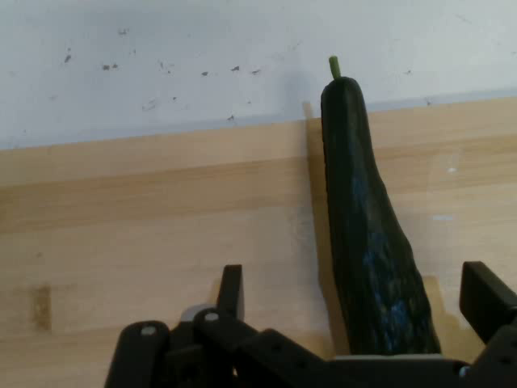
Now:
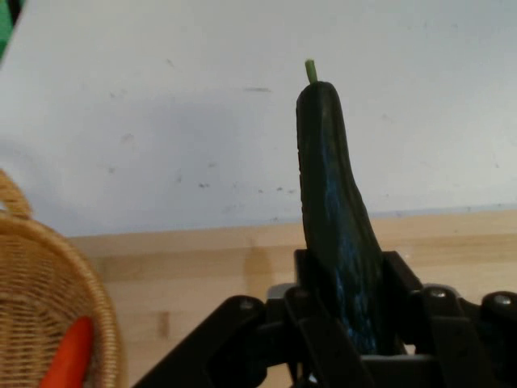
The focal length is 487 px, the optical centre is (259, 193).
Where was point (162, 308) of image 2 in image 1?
[38, 280]
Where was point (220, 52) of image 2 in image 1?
out of view
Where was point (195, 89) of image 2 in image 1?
out of view
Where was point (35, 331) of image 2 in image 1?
out of view
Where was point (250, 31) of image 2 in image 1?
out of view
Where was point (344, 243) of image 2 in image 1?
moved
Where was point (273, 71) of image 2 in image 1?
out of view
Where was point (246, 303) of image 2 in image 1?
on the gripper
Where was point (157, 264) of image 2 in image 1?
[28, 204]
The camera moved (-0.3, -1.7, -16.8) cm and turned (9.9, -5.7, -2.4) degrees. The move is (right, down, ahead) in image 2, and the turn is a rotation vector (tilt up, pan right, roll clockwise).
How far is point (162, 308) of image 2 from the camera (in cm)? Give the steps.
In image 1: (38, 280)
Lens distortion: small
With the camera's turn undone = (38, 280) rotated by (-9.9, 5.7, 2.4) degrees = (81, 356)
Shift in x = 81 - 162 = -81 px
Pixels from centre = 81 - 259 = -178 px
Depth = (focal length * move right - pixels from centre * move ahead) / shift = (487 * (-0.3) - (-178) * (-16.8)) / (-81) = (-146.1 - 2990.4) / (-81) = -3136.5 / (-81) = 38.7 cm
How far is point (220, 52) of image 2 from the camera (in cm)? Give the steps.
In image 1: out of view, so can't triangulate
Depth by eye ~ 54.2 cm
